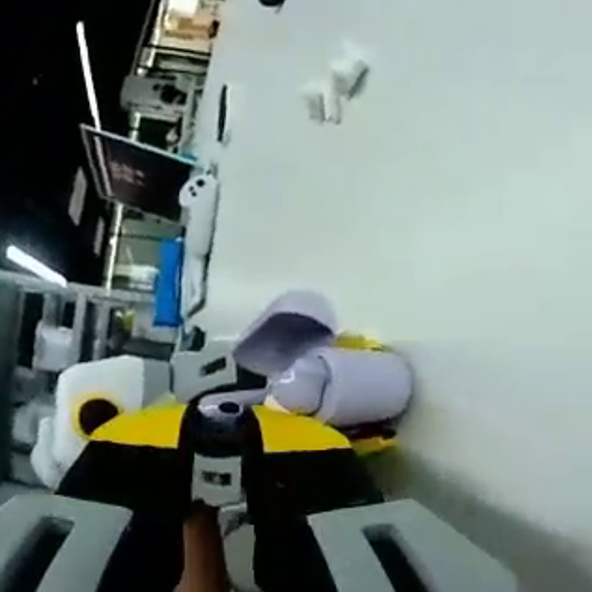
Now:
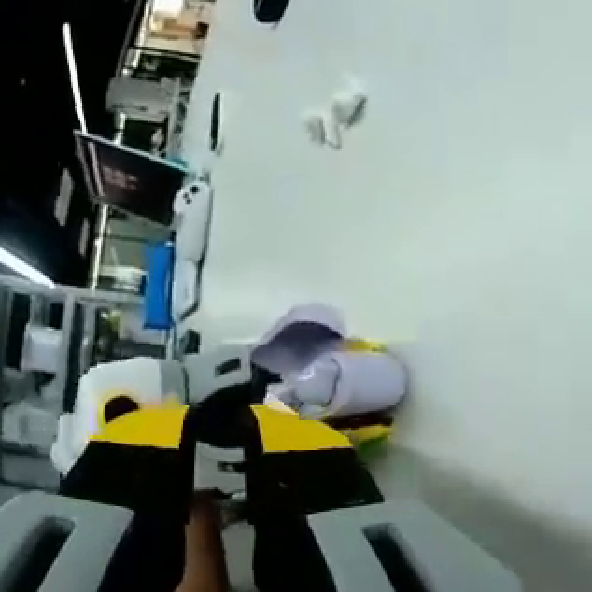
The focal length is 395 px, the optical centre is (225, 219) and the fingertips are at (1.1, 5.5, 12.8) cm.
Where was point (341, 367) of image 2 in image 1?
[330, 367]
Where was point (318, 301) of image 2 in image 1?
[305, 289]
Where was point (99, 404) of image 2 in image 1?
[75, 405]
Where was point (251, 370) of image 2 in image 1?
[236, 370]
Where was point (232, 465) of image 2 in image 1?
[220, 475]
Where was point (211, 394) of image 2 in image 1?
[199, 395]
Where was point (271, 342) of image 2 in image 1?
[252, 338]
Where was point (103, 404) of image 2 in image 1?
[79, 405]
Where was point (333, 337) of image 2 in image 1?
[322, 331]
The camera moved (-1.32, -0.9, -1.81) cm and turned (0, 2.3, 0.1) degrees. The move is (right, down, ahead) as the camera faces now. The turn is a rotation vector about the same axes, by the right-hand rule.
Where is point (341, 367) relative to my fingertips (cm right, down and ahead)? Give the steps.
In image 1: (330, 367)
Lens distortion: too large to triangulate
Estimated depth ≈ 12.1 cm
Right of the camera ≈ 3.9 cm
Down from the camera ≈ 4.9 cm
Offset = (right, down, depth) − fingertips = (3.9, 4.9, 12.1) − (1.1, 5.5, 12.8) = (2.8, -0.6, -0.7) cm
If I closed now, would that point be between the fingertips? maybe
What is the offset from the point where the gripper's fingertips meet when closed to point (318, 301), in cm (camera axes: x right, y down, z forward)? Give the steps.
In image 1: (305, 289)
Lens distortion: too large to triangulate
Estimated depth ≈ 22.0 cm
Right of the camera ≈ 5.4 cm
Down from the camera ≈ 4.7 cm
Offset = (right, down, depth) − fingertips = (5.4, 4.7, 22.0) − (1.1, 5.5, 12.8) = (4.3, -0.8, 9.2) cm
If I closed now, would that point be between the fingertips? no
